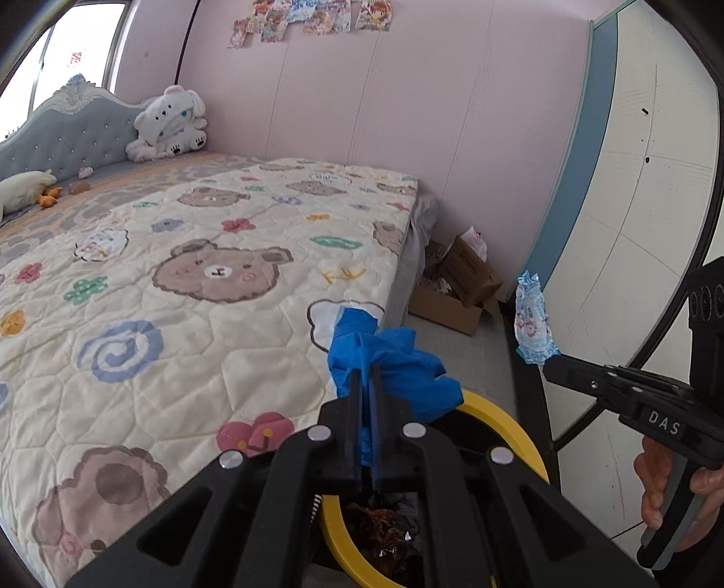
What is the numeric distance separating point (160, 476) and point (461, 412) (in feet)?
1.141

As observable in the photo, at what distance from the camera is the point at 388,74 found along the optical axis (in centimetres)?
125.9

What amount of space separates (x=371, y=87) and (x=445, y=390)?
1.740 meters

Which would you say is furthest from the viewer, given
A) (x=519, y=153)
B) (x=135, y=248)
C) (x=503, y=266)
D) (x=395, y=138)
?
(x=503, y=266)

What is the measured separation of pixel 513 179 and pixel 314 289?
1445 mm

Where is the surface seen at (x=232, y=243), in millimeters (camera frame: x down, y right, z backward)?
(-100, -252, -500)

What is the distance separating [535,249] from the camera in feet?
4.569

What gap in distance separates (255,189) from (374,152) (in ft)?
2.965

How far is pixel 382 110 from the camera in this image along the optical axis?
4.555ft

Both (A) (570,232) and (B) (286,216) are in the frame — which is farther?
(A) (570,232)

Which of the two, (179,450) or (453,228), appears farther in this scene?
(453,228)

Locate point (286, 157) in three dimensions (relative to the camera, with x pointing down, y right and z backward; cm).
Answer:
(-92.5, -50.5, -169.3)

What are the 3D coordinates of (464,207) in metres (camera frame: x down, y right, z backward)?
(-0.507, 0.591, -1.504)

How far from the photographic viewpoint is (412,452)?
0.240ft

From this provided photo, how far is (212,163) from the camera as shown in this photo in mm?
1396

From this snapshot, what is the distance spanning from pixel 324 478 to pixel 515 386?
1.361 metres

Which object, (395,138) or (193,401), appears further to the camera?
(395,138)

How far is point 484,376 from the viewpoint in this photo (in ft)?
3.833

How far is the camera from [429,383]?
0.436ft

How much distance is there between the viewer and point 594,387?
0.123 meters

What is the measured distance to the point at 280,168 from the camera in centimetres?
132.6

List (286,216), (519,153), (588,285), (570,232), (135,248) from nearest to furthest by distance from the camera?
(135,248), (286,216), (588,285), (570,232), (519,153)

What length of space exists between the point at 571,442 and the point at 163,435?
960 mm
